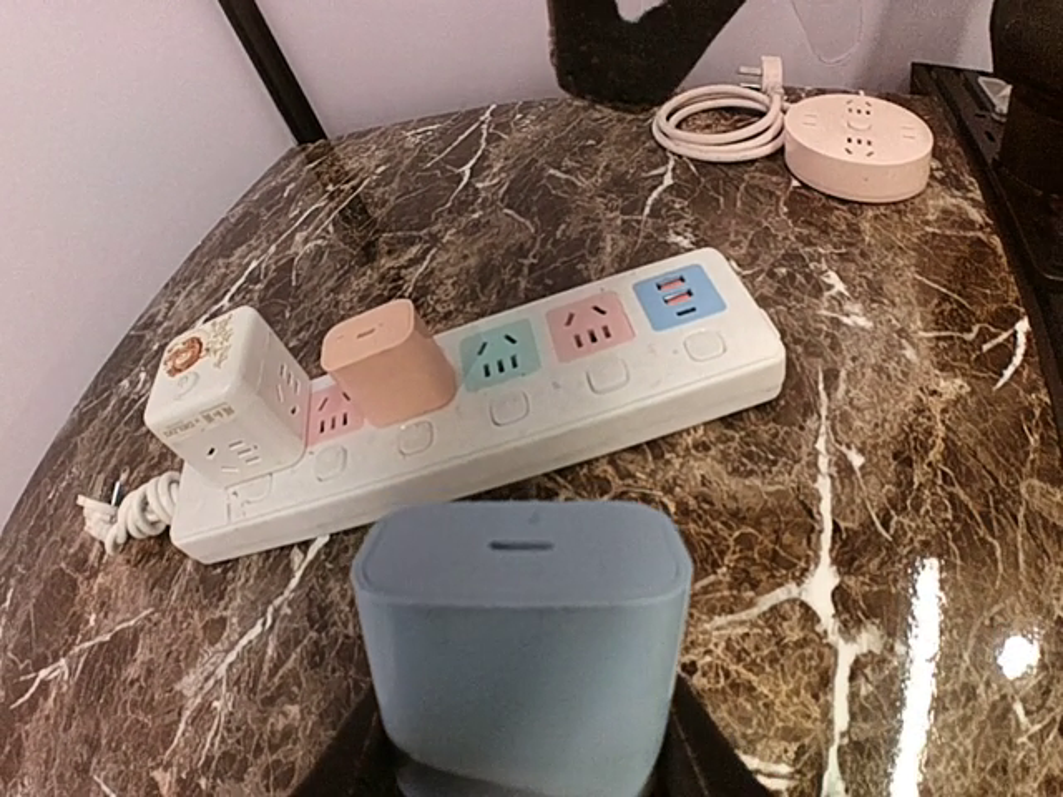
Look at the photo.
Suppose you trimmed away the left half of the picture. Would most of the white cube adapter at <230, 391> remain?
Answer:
No
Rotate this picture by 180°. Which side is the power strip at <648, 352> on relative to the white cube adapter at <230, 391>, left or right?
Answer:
Left
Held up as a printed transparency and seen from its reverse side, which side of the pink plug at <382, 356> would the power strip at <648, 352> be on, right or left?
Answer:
Left
